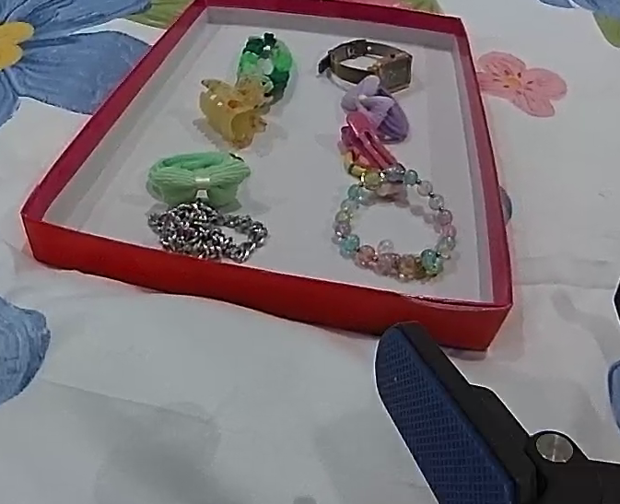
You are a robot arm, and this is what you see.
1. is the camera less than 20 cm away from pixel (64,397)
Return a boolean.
True
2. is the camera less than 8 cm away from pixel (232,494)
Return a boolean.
False
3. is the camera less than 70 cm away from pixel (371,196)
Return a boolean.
True
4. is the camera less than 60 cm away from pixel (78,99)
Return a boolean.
True
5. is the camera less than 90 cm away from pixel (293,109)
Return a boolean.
True
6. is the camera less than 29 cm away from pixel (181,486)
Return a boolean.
True
